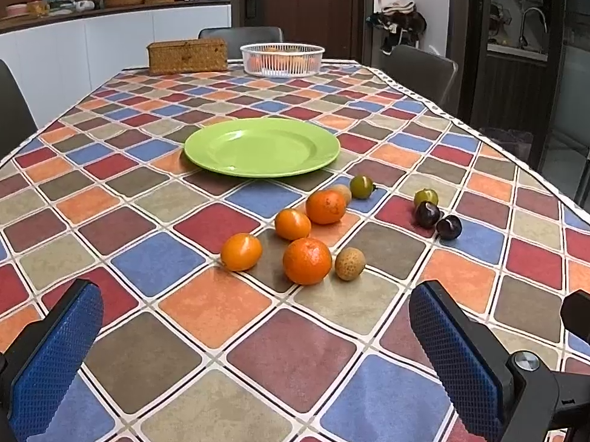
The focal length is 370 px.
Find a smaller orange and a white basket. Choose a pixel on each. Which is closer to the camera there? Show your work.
Smaller orange: at (241, 252), depth: about 30.4 cm
White basket: at (283, 58), depth: about 101.7 cm
Comparison: 30.4 < 101.7
Closer: smaller orange
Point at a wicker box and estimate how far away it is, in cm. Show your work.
Position in the image: (188, 56)
Edge pixels: (148, 59), (227, 54)
Apparent span = sqrt((227 - 148)^2 + (59 - 54)^2) = 79 px
Real span: about 25.2 cm
Distance = focal length * real span / apparent span = 370 * 25.2 / 79 = 118.0 cm
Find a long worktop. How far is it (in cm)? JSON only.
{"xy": [69, 17], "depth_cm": 171.9}
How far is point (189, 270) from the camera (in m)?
0.32
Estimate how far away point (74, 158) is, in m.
0.54
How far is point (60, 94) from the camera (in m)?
1.66
